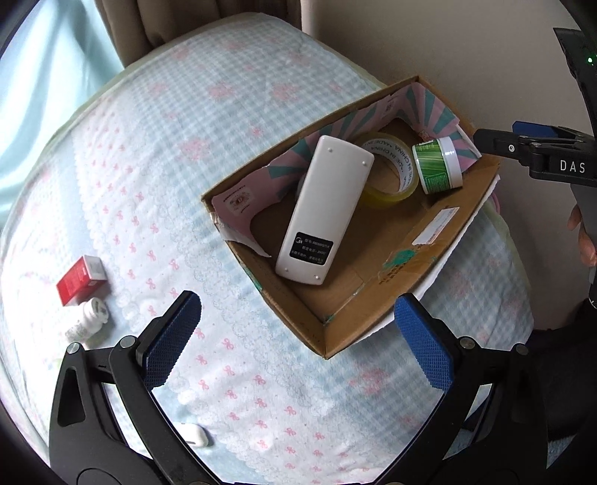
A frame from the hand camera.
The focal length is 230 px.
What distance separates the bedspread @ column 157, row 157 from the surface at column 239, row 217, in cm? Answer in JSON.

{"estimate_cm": 19.3}

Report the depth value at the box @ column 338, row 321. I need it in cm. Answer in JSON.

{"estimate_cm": 21.6}

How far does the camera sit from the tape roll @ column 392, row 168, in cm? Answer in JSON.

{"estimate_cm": 30.1}

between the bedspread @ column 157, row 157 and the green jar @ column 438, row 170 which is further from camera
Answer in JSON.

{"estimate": "bedspread"}

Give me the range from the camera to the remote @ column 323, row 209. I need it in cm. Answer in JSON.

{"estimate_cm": 22.1}

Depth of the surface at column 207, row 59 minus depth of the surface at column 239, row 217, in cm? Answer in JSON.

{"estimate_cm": 10.5}

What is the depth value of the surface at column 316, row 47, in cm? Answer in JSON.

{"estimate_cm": 35.9}

